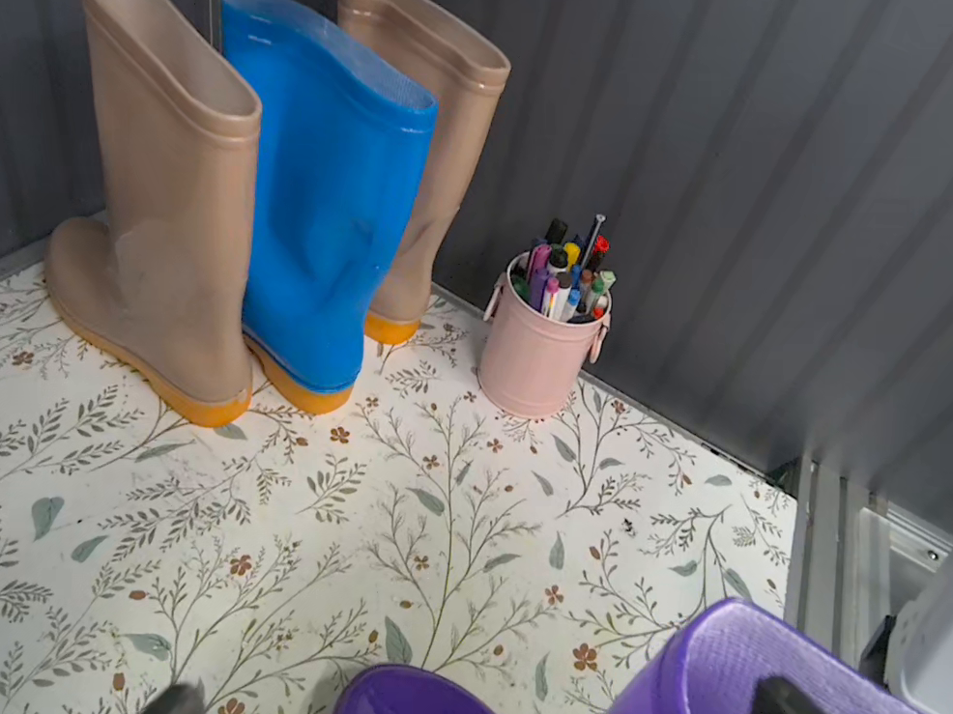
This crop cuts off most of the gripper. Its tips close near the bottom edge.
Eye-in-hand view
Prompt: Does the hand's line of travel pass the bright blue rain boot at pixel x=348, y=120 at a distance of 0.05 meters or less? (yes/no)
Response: No.

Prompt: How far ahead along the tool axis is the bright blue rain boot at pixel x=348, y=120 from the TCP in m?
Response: 0.354 meters.

